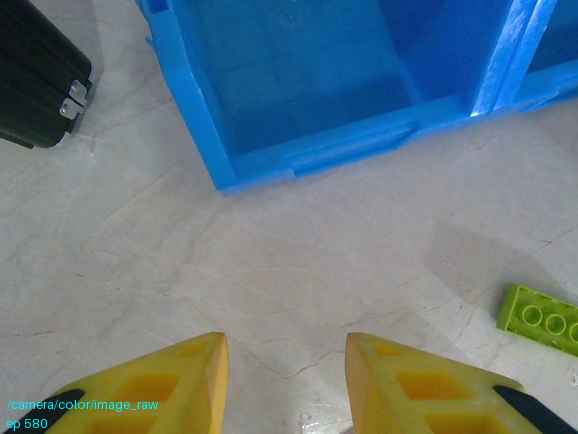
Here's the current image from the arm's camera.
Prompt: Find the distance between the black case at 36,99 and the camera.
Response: Roughly 18.9 centimetres.

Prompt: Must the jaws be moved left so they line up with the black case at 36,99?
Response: Yes

